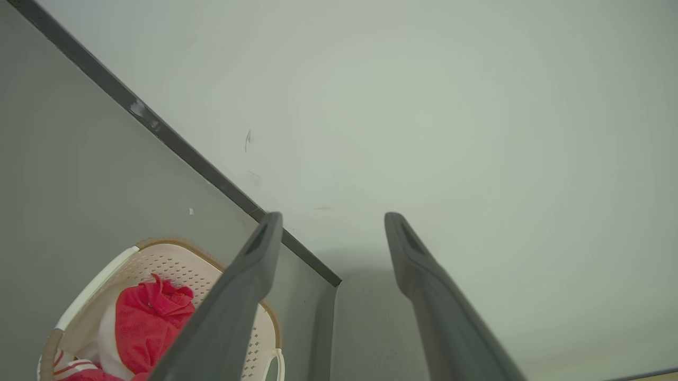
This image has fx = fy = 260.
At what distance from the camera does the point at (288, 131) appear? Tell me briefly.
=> Around 0.574 m.
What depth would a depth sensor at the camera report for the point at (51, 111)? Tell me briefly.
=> The depth is 0.430 m.
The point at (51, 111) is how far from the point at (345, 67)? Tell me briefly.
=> I get 0.535 m.
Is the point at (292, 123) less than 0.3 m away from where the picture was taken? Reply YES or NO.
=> NO
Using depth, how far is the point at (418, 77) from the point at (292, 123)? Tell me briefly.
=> 0.271 m
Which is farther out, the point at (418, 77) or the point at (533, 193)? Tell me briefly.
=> The point at (533, 193), it's more distant.
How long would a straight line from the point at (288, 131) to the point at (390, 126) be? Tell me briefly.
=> About 0.220 m, straight-line.
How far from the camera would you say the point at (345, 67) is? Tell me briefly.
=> Approximately 0.490 m.
